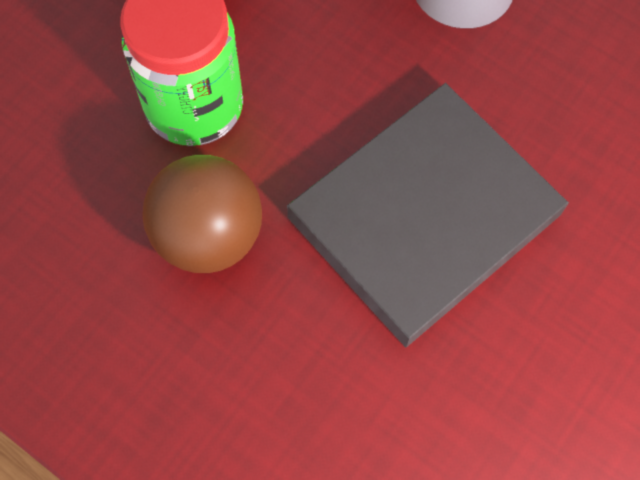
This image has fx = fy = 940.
Q1. What's the distance between the surface at (219, 14) and the ball at (202, 213), in meters? Answer in a sentence.
A1. Between the surface at (219, 14) and the ball at (202, 213), the distance is 0.107 metres.

Q2. Give me the direct distance from the surface at (175, 440) to the jar at (183, 67). I need it in meters. Answer in a sentence.
A2. The vector from the surface at (175, 440) to the jar at (183, 67) has a length of 0.203 metres.

Q3. Depth estimate for the jar at (183, 67), please. I need it in meters. Answer in a sentence.
A3. In this image, the depth of the jar at (183, 67) is roughly 0.494 metres.

Q4. Depth reading at the box at (425, 212), in meters? Answer in a sentence.
A4. The distance between the lens and the box at (425, 212) is 0.542 metres.

Q5. Tell me how far into the scene the surface at (237, 168) sits, measured from the camera. I need it in meters. Answer in a sentence.
A5. The surface at (237, 168) has a depth from the camera of 0.518 metres.

